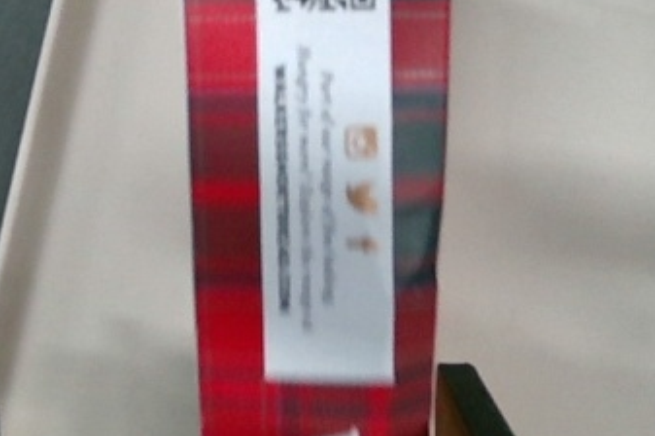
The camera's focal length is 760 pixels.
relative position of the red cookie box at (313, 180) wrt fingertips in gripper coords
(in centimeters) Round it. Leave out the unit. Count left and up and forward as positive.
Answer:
-2, +5, -4
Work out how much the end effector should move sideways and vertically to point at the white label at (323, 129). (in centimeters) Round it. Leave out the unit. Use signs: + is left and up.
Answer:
-2, +6
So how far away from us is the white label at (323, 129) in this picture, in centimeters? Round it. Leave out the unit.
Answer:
11
